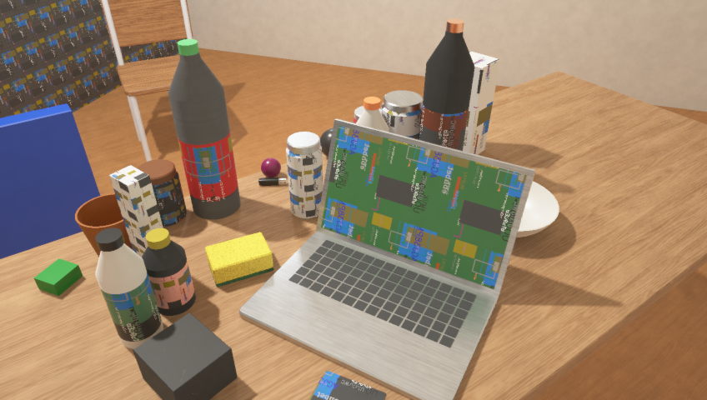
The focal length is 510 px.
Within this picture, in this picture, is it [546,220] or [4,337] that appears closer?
[4,337]

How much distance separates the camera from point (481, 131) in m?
1.100

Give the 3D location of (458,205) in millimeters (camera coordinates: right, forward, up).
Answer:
(157, 768, -8)

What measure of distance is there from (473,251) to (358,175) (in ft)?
0.710

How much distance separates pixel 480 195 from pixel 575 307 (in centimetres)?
22.2

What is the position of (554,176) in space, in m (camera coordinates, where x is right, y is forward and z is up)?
(0.417, 1.064, 0.049)

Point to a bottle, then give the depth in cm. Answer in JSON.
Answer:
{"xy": [203, 135], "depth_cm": 84.0}

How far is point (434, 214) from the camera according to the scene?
78.8 cm

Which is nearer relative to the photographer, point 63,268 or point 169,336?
point 169,336

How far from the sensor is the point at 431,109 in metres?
0.957

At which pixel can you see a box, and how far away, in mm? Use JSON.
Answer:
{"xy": [186, 362], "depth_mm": 613}

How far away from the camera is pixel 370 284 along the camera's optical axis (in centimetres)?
78.5

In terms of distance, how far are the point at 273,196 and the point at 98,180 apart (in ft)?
6.716

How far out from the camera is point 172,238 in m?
0.892

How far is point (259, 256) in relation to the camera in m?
0.800

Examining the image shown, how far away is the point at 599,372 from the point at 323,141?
1.305 m

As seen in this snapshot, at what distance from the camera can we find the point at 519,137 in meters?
1.200

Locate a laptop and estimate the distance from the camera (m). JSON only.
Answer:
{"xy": [398, 261], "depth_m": 0.830}

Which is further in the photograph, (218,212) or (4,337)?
(218,212)

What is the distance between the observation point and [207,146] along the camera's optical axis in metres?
0.852
